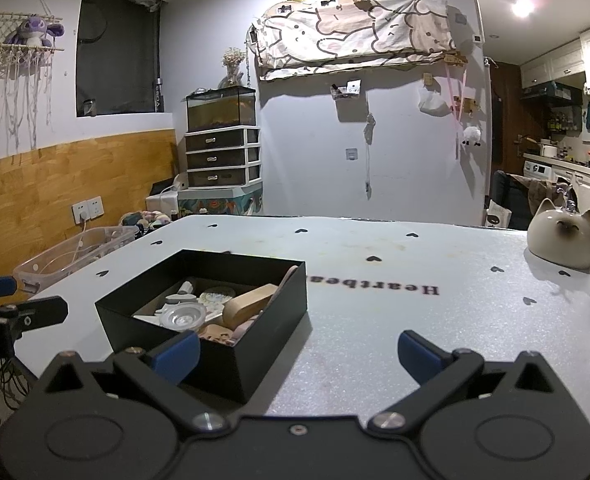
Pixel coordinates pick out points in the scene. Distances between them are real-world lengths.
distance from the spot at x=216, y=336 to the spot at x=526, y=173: 133.1 inches
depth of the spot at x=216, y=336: 12.4 inches
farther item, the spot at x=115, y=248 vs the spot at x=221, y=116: the spot at x=221, y=116
